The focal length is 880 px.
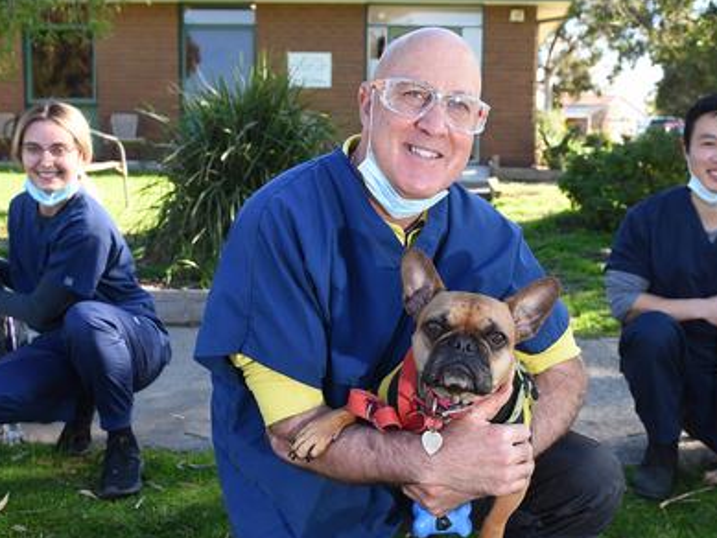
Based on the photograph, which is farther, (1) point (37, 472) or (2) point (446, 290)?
(1) point (37, 472)

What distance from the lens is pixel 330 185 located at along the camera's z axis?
2.55 m

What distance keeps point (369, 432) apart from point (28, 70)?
18278 millimetres

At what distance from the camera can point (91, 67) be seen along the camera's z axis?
18.7m

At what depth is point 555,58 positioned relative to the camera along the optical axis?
4087cm

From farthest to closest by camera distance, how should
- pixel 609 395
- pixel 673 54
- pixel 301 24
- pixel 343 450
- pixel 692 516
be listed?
pixel 301 24
pixel 673 54
pixel 609 395
pixel 692 516
pixel 343 450

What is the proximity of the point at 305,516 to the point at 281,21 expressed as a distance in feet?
53.5

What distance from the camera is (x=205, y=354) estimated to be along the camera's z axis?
2.39 metres

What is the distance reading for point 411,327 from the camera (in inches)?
102

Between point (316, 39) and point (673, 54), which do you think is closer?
point (673, 54)

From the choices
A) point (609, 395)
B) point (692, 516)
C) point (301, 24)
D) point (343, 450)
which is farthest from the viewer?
point (301, 24)

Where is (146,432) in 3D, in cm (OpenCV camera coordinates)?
(-108, 84, 461)

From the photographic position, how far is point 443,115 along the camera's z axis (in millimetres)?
2517

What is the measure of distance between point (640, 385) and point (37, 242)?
108 inches

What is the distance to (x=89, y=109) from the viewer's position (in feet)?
61.5

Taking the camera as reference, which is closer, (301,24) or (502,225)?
(502,225)

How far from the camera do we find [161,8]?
18.0m

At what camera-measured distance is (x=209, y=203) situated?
748 centimetres

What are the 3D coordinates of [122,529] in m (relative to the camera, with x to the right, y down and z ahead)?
(-0.91, 1.01, 3.51)

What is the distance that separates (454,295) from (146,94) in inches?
671

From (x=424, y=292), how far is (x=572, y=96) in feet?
155

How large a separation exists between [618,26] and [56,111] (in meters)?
25.7

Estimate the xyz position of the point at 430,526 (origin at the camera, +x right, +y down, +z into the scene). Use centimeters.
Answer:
(20, 71, 242)
